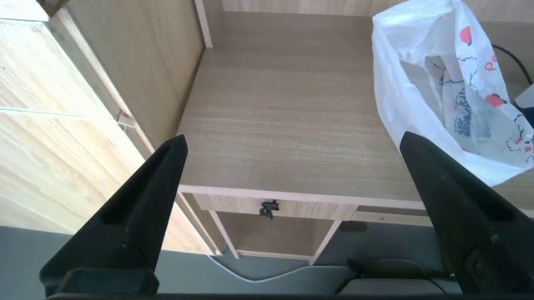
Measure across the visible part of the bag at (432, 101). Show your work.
Real span ~ 22.5 cm
Edge pixels: (383, 126), (500, 68)
Apparent span = sqrt((500 - 383)**2 + (126 - 68)**2) = 131 px
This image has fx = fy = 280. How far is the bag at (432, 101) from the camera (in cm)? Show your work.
Distance = focal length * real span / apparent span = 280 * 22.5 / 131 = 48.1 cm
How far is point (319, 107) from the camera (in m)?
0.503
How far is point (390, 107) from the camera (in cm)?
43.5
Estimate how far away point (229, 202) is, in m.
0.492
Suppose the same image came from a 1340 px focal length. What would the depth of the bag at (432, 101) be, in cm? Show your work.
Distance = focal length * real span / apparent span = 1340 * 22.5 / 131 = 230.2 cm
